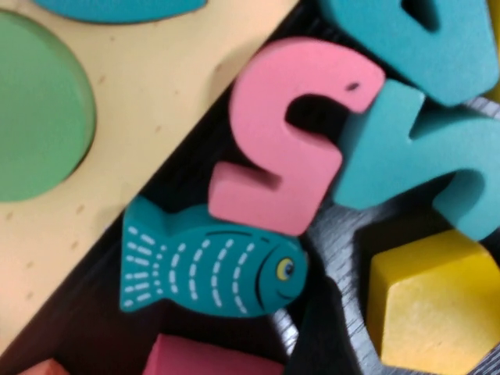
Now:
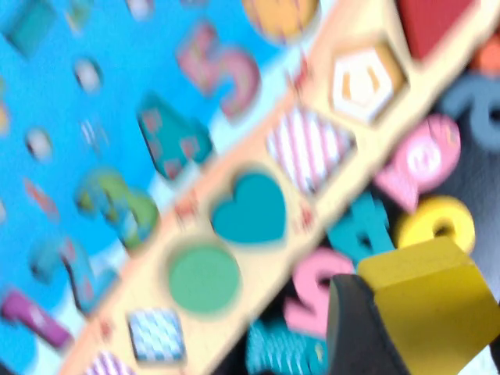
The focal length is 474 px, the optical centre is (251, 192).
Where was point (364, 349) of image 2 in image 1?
on the gripper
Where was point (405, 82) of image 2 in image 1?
out of view
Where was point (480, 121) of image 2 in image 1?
out of view
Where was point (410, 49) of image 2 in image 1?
out of view
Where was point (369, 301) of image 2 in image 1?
on the gripper
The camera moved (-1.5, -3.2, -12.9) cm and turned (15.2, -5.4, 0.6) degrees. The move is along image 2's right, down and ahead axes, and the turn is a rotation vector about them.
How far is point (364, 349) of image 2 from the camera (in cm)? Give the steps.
In image 1: it moves with the camera, so can't triangulate
Depth ≈ 8.0 cm
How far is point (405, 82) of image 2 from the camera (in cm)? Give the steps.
In image 1: out of view, so can't triangulate
Depth ≈ 20.5 cm
